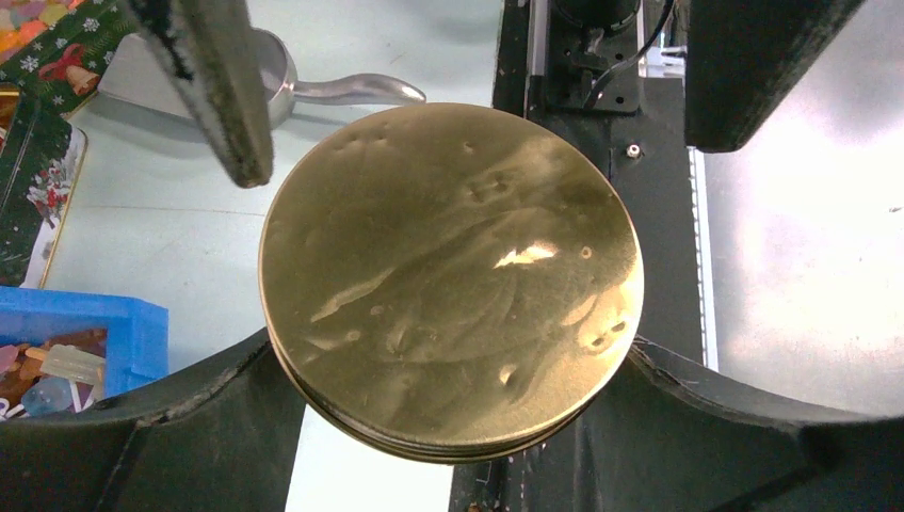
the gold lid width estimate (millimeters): 78
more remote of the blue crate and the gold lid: blue crate
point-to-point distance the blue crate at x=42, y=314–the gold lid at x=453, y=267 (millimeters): 233
